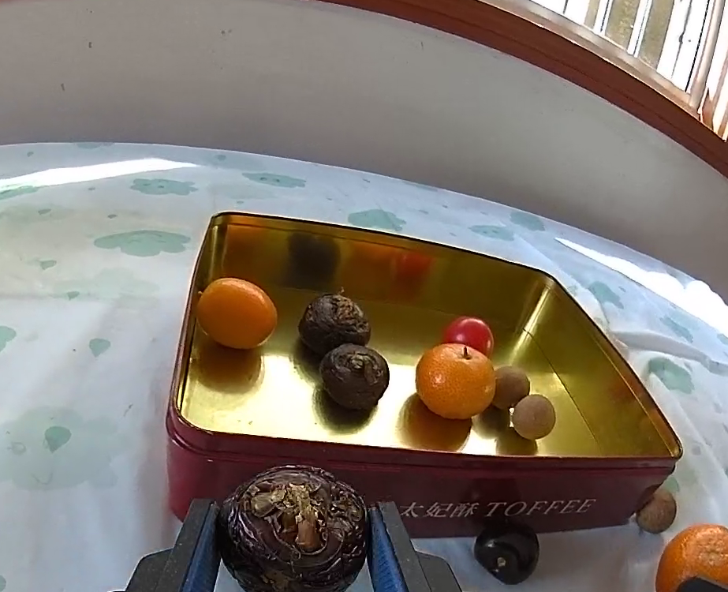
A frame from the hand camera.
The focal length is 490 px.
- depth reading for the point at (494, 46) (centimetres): 64.2
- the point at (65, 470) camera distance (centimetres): 15.3
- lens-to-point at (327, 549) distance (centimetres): 9.6
